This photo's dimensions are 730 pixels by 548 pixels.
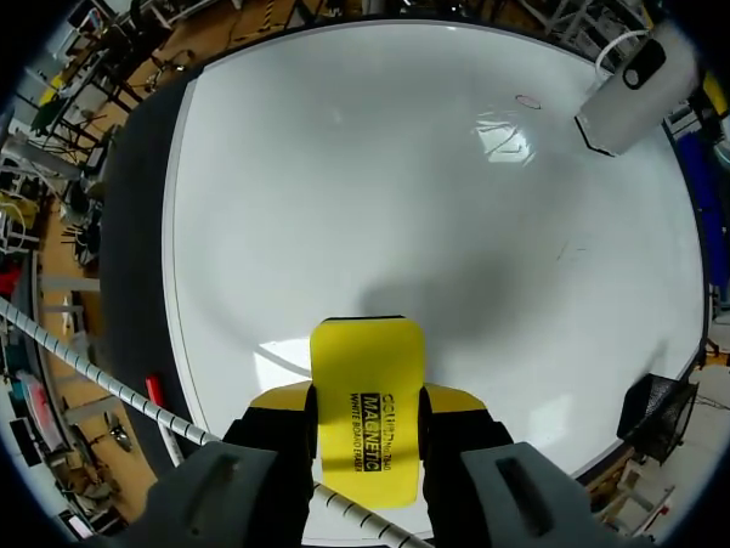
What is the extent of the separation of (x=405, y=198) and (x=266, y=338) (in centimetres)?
14.3

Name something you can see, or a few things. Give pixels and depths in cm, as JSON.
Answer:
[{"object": "eraser", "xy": [366, 393], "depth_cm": 9.4}]

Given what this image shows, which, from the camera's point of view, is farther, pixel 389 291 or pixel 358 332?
pixel 389 291

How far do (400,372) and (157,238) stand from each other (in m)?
0.243

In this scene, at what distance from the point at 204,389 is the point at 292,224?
0.159 meters

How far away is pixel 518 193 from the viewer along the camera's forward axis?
17.5 cm

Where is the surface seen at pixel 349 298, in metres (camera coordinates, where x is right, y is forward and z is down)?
(-0.011, 0.174, 0.016)

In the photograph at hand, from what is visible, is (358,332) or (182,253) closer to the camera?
(358,332)

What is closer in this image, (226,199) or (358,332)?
(358,332)

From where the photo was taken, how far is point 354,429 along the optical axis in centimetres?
9.1

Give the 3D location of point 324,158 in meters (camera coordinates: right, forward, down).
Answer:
(-0.031, 0.182, -0.089)

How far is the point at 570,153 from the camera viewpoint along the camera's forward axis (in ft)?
0.576

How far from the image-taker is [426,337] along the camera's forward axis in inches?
6.67

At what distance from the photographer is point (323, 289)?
0.175 metres

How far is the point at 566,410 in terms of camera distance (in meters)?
0.157

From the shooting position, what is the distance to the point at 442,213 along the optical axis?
176 millimetres

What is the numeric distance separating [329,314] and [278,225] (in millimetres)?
75

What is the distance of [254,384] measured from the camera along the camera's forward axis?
0.171 m
